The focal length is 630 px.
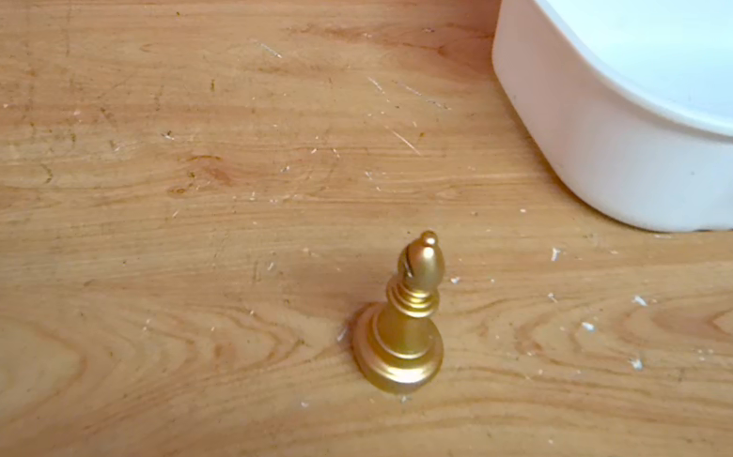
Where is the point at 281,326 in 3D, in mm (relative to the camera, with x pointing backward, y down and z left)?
(-224, 30, 31)

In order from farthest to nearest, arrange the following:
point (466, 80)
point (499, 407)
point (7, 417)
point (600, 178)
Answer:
point (466, 80) → point (600, 178) → point (499, 407) → point (7, 417)

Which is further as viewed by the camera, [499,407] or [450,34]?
[450,34]

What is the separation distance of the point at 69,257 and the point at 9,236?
1.01 inches

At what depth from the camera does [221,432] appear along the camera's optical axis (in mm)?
195

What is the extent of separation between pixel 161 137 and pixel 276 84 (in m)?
0.069

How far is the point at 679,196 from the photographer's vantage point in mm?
260

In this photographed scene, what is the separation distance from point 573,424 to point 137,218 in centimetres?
16.6

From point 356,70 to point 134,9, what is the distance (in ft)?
0.444

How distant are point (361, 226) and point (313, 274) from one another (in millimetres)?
31

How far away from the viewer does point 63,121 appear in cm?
27.2

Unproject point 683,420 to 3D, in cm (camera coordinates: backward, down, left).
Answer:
(-22.9, 5.5, -9.8)

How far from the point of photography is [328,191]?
0.269 meters

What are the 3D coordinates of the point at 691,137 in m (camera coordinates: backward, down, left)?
(-0.236, -0.032, -0.109)

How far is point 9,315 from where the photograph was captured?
20.5cm

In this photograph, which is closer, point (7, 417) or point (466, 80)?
point (7, 417)

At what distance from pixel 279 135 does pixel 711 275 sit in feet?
0.597

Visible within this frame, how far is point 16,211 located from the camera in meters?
0.234

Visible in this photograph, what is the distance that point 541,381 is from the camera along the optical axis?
22.8 cm

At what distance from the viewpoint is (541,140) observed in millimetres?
289

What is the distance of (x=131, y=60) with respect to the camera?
0.309 m

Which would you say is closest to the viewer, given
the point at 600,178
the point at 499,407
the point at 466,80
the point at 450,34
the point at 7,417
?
the point at 7,417

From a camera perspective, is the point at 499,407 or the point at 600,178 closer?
the point at 499,407
